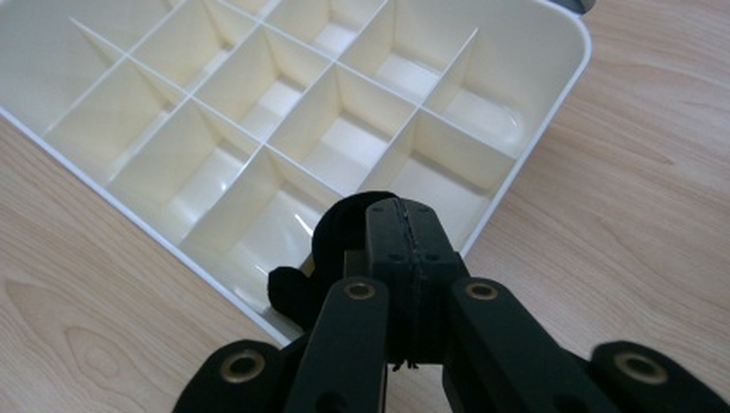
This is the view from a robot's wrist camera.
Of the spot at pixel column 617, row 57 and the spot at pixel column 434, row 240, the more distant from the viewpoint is the spot at pixel column 617, row 57.
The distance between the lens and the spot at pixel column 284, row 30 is two hundred fifty-five millimetres.
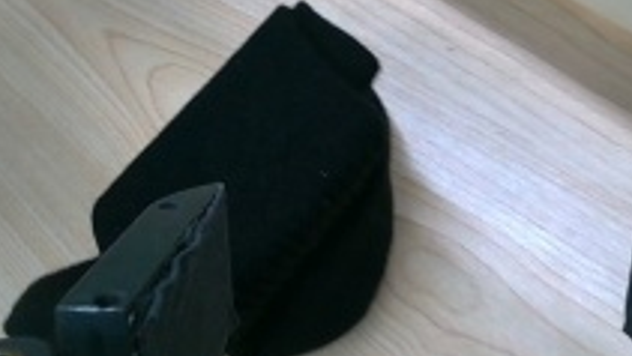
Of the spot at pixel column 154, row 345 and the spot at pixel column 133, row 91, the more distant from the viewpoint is the spot at pixel column 133, row 91.
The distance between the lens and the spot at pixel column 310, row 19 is two hundred five millimetres.
